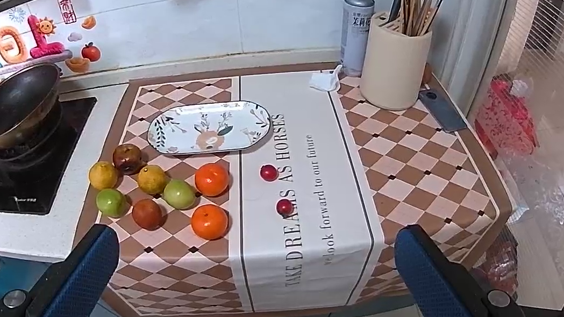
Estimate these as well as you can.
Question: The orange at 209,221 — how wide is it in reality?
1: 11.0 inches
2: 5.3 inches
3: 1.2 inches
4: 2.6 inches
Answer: 4

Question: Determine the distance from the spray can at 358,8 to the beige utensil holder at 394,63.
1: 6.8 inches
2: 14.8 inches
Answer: 1

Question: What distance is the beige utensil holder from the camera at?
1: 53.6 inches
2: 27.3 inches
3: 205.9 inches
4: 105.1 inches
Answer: 2

